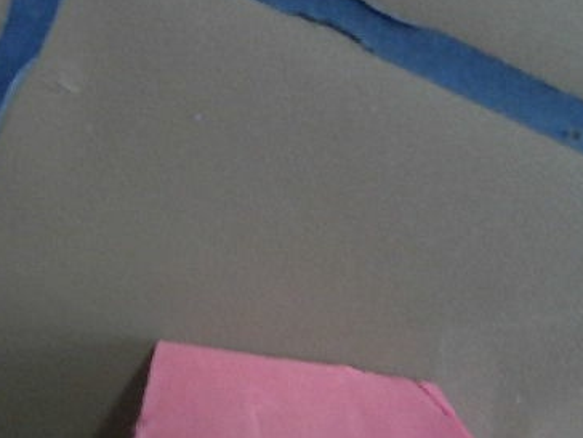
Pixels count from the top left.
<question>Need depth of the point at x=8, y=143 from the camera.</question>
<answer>0.147 m</answer>
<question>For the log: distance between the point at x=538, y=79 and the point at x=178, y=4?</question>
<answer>0.076 m</answer>
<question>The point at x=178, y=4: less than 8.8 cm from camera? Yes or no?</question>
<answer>no</answer>
